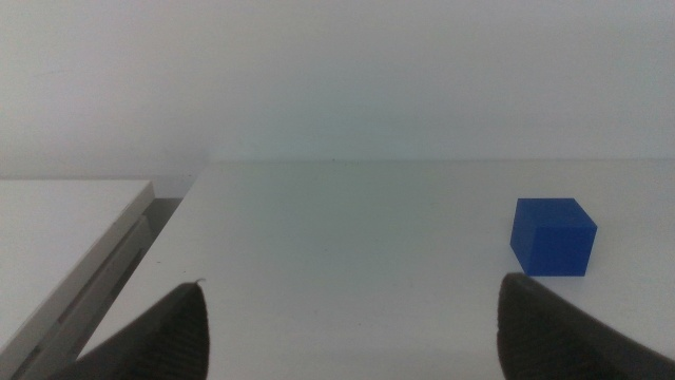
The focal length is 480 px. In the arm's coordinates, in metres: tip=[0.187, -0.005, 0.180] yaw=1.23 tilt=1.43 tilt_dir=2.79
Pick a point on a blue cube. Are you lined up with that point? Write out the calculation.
Blue cube: at (554, 226)
Spot straight below the gripper: below the picture
Offset right in the picture ≈ 0.177 m
Offset up in the picture ≈ 0.237 m
Picture right, in the arm's axes = (cos(yaw), sin(yaw)) = (cos(1.23), sin(1.23)) = (0.334, 0.942)
Picture up, in the arm's axes = (-sin(yaw), cos(yaw)) = (-0.942, 0.334)
Move = offset right × picture right + offset up × picture up = 0.177 × (0.334, 0.942) + 0.237 × (-0.942, 0.334) = (-0.164, 0.246) m
Target = tip + move = (0.187, -0.005) + (-0.164, 0.246) = (0.023, 0.241) m
Distance to move = √((-0.164)² + 0.246²) = 0.296 m
Lined up (within 0.02 m)? 0.296 ≥ 0.02, so no
